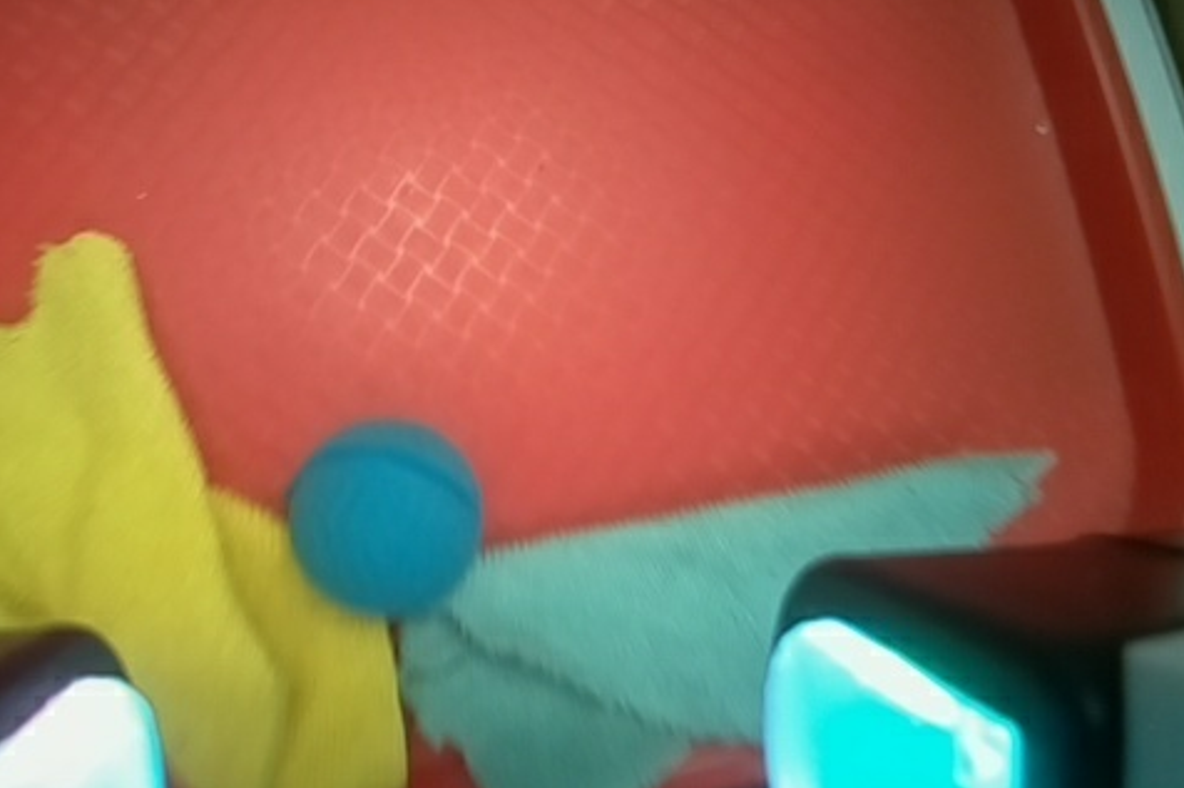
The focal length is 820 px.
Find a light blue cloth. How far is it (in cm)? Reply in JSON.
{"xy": [712, 600], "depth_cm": 19.6}
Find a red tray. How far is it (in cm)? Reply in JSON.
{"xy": [538, 118], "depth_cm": 21.5}
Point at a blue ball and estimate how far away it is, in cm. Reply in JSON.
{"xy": [386, 515], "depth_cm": 17.1}
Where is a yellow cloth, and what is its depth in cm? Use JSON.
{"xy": [113, 490], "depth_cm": 18.0}
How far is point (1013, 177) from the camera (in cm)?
23.0
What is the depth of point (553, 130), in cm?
21.5
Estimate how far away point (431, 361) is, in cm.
20.6
